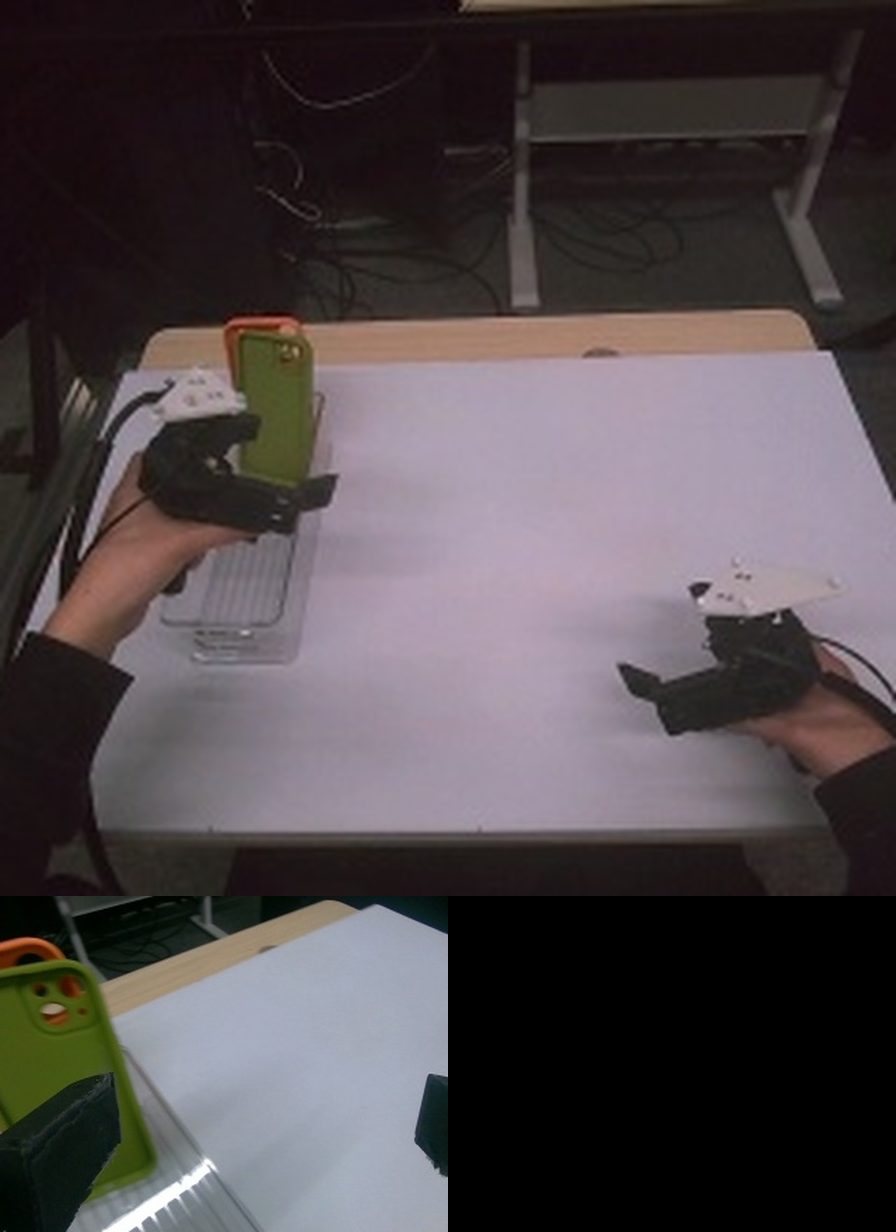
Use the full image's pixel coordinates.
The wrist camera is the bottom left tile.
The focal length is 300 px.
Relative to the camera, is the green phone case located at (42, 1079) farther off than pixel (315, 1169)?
No.
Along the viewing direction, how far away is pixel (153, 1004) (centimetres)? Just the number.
35.9
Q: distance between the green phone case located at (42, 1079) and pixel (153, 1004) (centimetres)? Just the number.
19.4
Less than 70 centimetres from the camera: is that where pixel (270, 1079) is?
Yes.
